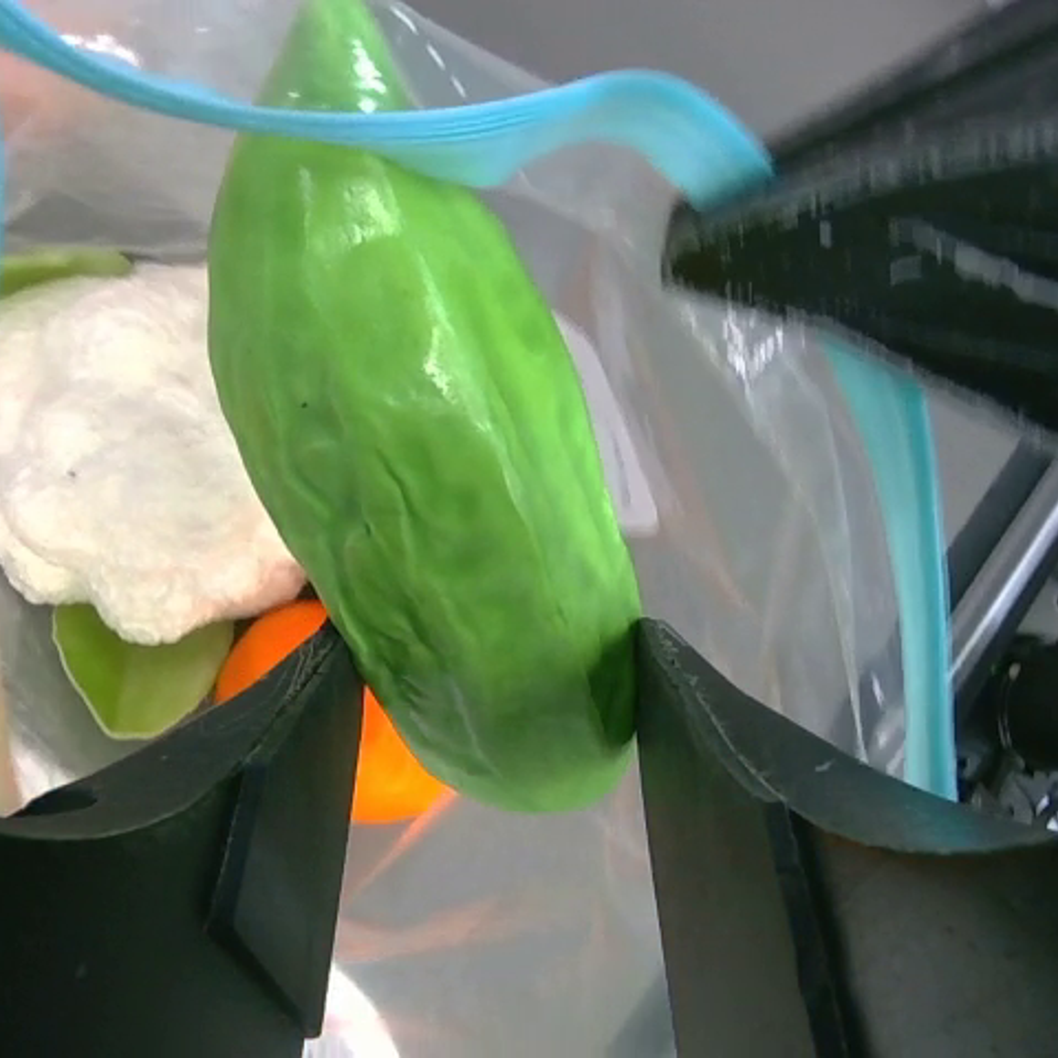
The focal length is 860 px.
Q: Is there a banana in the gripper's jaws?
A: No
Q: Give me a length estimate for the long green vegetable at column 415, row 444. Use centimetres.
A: 10.2 centimeters
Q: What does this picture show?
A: Black gripper jaws hold a shiny green vegetable at the opening of a clear zip bag with a blue seal, with a white cauliflower and something orange behind it.
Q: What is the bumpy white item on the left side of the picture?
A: A cauliflower
